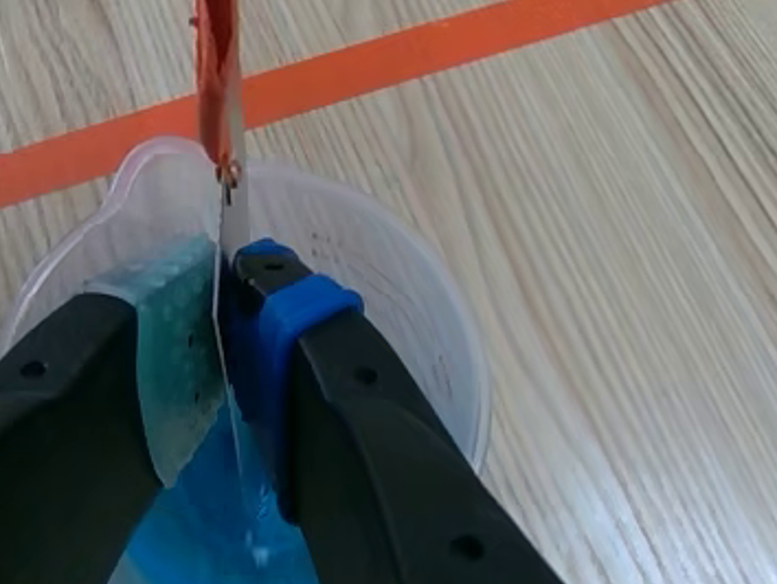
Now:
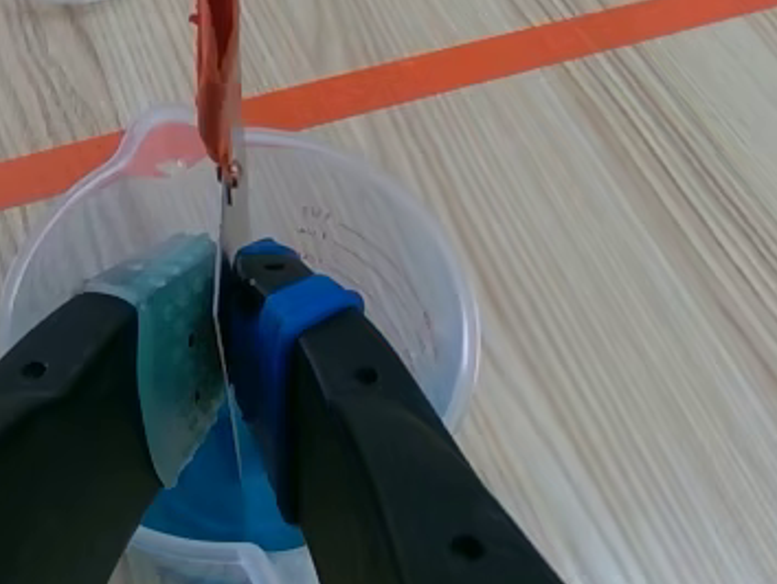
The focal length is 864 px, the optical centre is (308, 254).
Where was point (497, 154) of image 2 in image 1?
[536, 129]
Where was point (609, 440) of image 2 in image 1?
[645, 448]
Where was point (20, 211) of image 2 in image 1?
[36, 207]
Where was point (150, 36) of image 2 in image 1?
[165, 2]
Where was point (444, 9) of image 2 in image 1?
out of view
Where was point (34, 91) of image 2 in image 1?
[46, 69]
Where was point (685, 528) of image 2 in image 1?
[722, 543]
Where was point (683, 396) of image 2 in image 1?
[728, 400]
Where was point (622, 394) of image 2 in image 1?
[661, 398]
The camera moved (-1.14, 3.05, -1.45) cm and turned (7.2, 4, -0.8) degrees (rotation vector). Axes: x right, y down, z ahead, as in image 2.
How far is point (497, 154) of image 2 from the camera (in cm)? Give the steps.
In image 1: (536, 129)
Lens distortion: small
With the camera's turn undone = (536, 129) rotated by (-7.2, -4, 0.8) degrees = (471, 242)
Disparity in y = 242 - 154 = 88 px
Pixels from centre = 242 - 254 = -12 px
Depth = (focal length * move down - pixels from centre * move ahead) / disparity = (864 * 3.05 - (-12) * (-1.45)) / 88 = (2635.2 - 17.4) / 88 = 2617.8 / 88 = 29.7 cm
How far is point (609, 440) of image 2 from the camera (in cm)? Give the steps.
In image 1: (645, 448)
Lens distortion: small
With the camera's turn undone = (645, 448) rotated by (-7.2, -4, 0.8) degrees = (585, 564)
Disparity in y = 564 - 440 = 124 px
Pixels from centre = 564 - 254 = 310 px
Depth = (focal length * move down - pixels from centre * move ahead) / disparity = (864 * 3.05 - 310 * (-1.45)) / 124 = (2635.2 - (-449.5)) / 124 = 3084.7 / 124 = 24.9 cm
